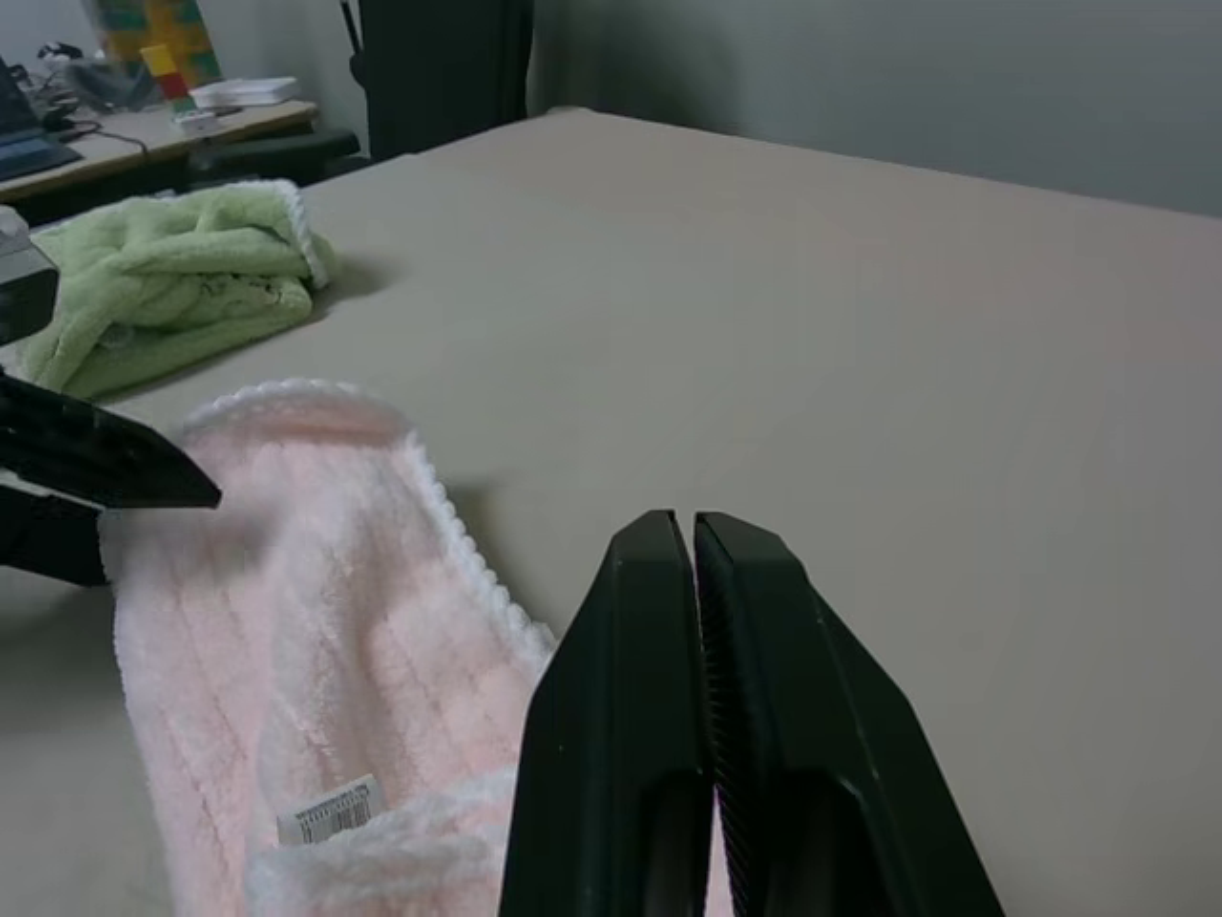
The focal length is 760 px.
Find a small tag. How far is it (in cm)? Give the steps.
Location: (329, 812)
Endpoints: (282, 839), (381, 791)
Span in pixels = √((381 − 282)² + (839 − 791)²) = 110 px
True span ≈ 2.4 cm
Depth = focal length × true span ÷ span in pixels = 760 × 2.4 ÷ 110 = 16.6 cm
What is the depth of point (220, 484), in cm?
28.0
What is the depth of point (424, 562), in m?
0.24
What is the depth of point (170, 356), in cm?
44.7
